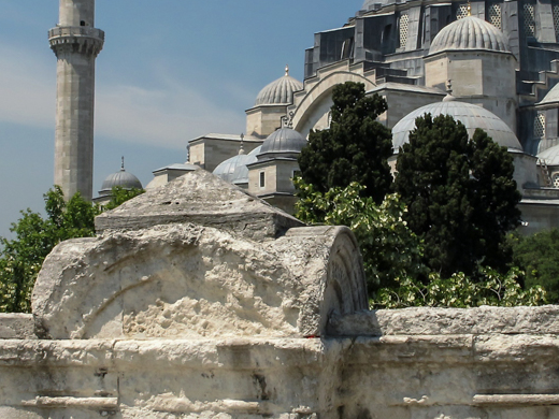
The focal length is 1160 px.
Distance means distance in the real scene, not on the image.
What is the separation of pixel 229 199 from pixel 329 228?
40cm

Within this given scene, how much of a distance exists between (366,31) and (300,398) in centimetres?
4836

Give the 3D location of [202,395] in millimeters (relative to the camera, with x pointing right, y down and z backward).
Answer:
(-276, 669, -4163)

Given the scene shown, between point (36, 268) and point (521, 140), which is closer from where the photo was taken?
point (36, 268)

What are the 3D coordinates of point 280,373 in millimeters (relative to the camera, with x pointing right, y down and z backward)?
(2, 570, -4032)

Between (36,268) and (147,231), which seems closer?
(147,231)

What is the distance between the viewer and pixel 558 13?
52.0 meters

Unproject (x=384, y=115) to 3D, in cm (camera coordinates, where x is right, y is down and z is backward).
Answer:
(385, -346, -4238)

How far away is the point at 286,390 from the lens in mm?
4041

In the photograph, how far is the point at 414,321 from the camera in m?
4.24

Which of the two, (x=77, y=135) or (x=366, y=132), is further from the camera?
(x=77, y=135)

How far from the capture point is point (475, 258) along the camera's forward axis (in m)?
24.4

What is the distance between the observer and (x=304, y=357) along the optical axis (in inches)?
157

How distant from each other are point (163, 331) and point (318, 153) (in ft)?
74.8

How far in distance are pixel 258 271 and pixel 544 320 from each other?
1.03m

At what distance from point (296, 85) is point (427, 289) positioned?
39452 millimetres

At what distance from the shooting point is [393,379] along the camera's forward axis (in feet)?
14.0

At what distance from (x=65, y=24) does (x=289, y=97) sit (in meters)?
16.7

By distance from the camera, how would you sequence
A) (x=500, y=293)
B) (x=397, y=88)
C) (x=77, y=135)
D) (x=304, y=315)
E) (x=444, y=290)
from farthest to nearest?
1. (x=397, y=88)
2. (x=77, y=135)
3. (x=500, y=293)
4. (x=444, y=290)
5. (x=304, y=315)

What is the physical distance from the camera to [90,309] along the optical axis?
4403mm

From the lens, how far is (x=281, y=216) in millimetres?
4380

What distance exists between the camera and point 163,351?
13.6ft

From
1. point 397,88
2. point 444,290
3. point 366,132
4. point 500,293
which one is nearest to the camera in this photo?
point 444,290
